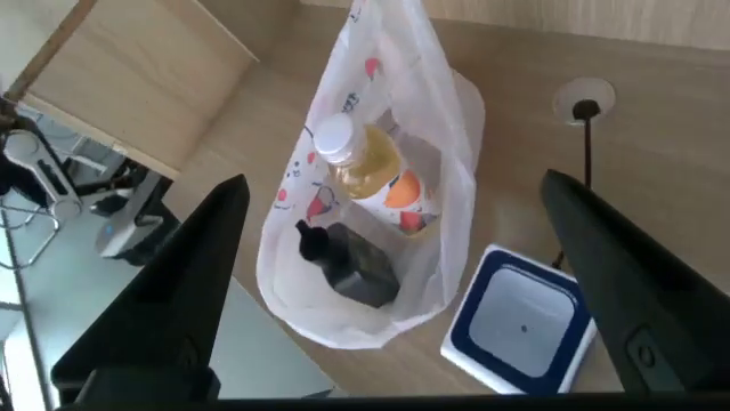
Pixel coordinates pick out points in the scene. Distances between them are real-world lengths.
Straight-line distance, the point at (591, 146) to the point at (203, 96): 62.4 centimeters.
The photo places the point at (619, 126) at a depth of 35.0 centimeters.
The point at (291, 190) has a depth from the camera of 32.5 centimeters.
